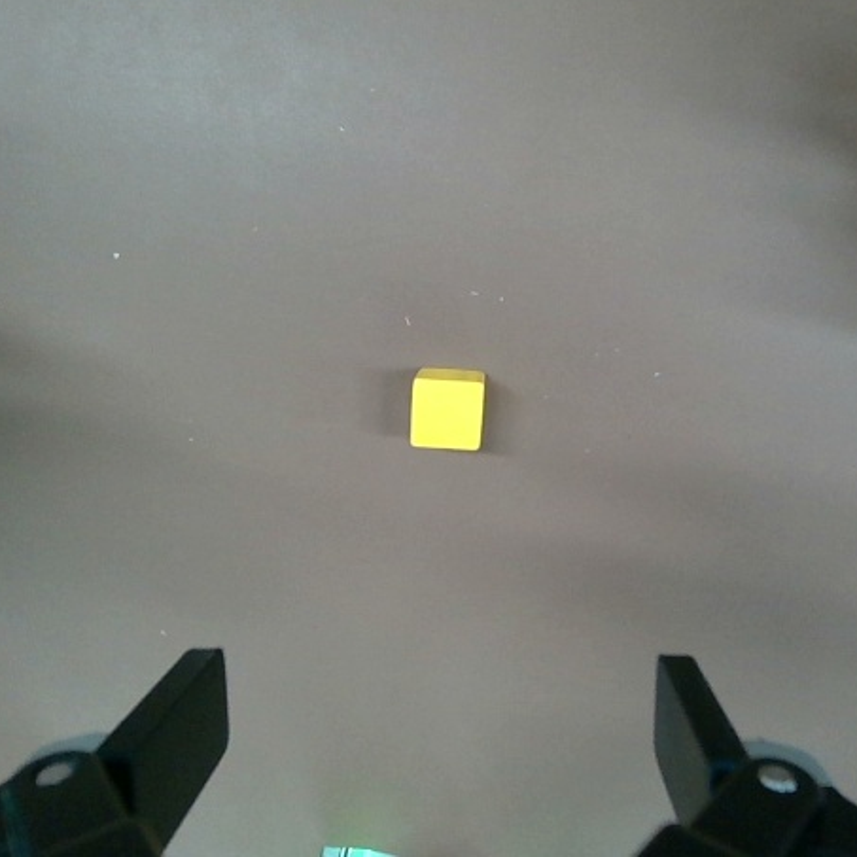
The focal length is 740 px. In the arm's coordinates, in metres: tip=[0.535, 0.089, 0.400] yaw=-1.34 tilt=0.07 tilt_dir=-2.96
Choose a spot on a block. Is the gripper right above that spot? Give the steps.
Block: pixel (449, 409)
Going straight down, the gripper lands at: (477, 395)
Offset right in the image ≈ -0.020 m
Offset up in the image ≈ -0.010 m
Image right, in the arm's axes = (cos(yaw), sin(yaw)) = (cos(-1.34), sin(-1.34)) = (0.229, -0.973)
Image up, in the arm's axes = (-sin(yaw), cos(yaw)) = (0.973, 0.229)
Move = offset right × image right + offset up × image up = -0.020 × (0.229, -0.973) + (-0.010) × (0.973, 0.229) = (-0.014, 0.017) m
Target = tip + move = (0.535, 0.089) + (-0.014, 0.017) = (0.521, 0.106) m
Distance to move = √((-0.014)² + 0.017²) = 0.022 m
Lined up (within 0.02 m)? 0.022 ≥ 0.02, so no
